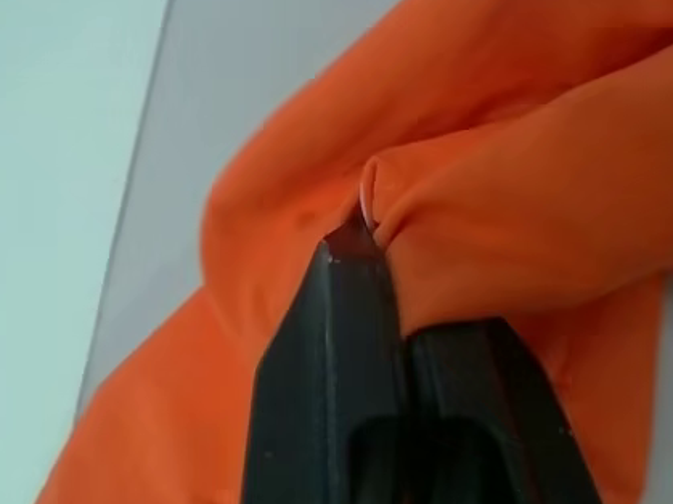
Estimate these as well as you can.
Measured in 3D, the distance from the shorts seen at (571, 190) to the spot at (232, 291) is 2.8 in.
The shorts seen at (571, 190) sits 2.8 in from the camera.
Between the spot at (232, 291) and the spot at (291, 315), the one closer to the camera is the spot at (291, 315).
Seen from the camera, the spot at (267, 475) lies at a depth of 2.4 in.
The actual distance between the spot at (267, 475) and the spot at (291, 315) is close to 0.7 in.
